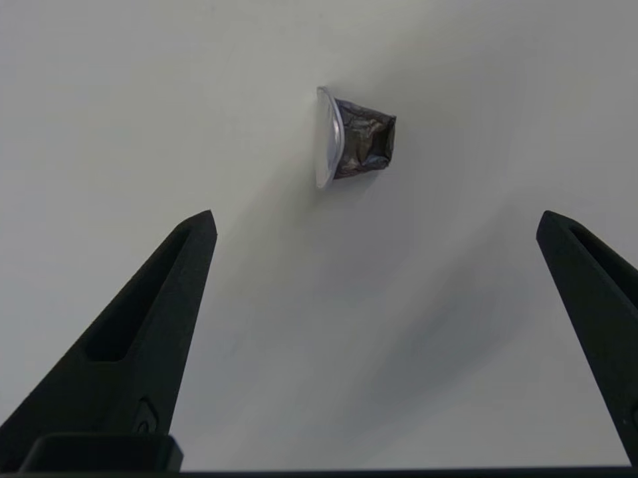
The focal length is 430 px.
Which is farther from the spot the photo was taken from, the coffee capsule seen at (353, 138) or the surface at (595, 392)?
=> surface at (595, 392)
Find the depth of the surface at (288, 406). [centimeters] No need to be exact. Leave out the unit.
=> 21
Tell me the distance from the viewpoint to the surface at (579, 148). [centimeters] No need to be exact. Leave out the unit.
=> 15
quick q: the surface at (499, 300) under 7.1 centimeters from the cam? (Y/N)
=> N.
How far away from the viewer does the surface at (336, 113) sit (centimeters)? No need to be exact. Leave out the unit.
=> 14
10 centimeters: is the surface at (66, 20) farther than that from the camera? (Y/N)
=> Y.
